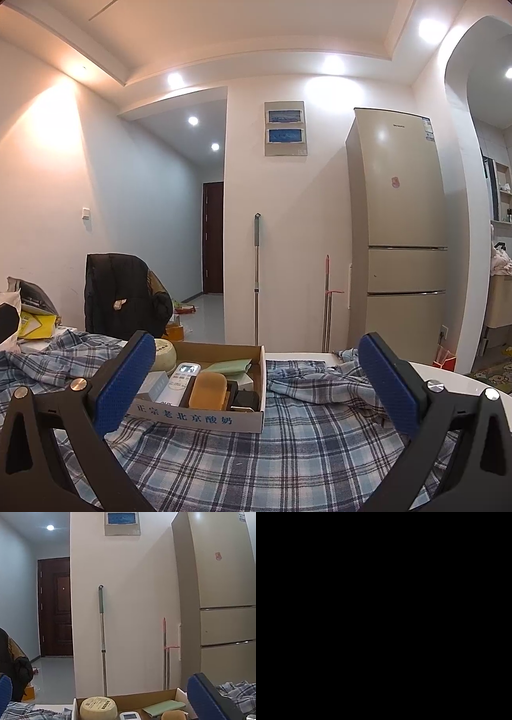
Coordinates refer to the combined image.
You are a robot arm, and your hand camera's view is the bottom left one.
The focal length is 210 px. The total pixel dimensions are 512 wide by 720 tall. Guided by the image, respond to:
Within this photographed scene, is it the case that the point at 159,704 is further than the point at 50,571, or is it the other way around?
the point at 50,571

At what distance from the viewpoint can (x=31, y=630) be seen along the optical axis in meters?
3.87

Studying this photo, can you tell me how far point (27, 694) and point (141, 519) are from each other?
214.3cm

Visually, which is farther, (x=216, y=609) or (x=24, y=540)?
(x=24, y=540)

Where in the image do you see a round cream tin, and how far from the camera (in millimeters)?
(98, 712), 352 millimeters

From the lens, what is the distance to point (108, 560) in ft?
5.83

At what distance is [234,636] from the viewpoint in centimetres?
135.3

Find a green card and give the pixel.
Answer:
(164,707)

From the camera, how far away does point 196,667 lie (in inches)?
56.26

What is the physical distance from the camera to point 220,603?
1.34 m

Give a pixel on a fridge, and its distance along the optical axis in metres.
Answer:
(217, 594), 1.339 metres

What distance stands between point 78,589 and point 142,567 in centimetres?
58.4

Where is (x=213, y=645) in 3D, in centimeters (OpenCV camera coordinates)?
(58.8, 19.6, 134.6)

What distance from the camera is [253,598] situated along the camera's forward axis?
1.36 meters

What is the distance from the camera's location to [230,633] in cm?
135.1

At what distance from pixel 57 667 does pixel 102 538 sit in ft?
8.24

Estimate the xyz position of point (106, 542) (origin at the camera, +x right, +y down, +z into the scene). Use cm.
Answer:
(-18.0, -64.9, 177.3)

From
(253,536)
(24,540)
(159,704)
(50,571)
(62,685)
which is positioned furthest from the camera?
(50,571)

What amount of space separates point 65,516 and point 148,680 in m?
2.64

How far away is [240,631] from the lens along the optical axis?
4.448 ft
